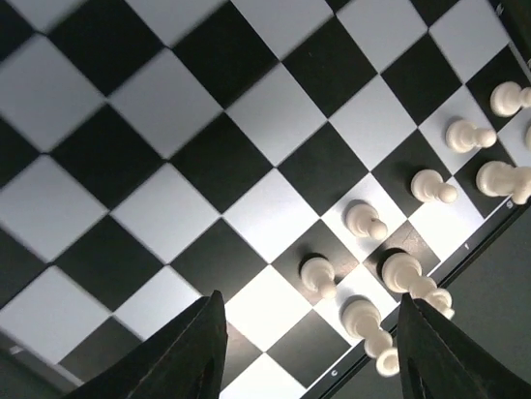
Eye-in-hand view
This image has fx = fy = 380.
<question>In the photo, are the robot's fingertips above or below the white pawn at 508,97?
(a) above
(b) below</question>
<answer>b</answer>
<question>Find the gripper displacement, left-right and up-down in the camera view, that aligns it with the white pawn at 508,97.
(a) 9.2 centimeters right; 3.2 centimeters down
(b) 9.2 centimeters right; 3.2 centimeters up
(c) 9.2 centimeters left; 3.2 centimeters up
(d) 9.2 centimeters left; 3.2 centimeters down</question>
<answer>b</answer>
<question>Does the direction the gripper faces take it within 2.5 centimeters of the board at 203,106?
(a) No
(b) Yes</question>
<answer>a</answer>
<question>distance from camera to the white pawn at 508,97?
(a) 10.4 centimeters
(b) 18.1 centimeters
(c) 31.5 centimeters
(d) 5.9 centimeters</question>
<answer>b</answer>
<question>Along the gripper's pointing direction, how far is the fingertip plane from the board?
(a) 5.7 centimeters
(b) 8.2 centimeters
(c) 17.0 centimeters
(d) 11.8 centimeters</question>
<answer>b</answer>
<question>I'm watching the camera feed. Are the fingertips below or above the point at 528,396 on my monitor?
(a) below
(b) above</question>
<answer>b</answer>
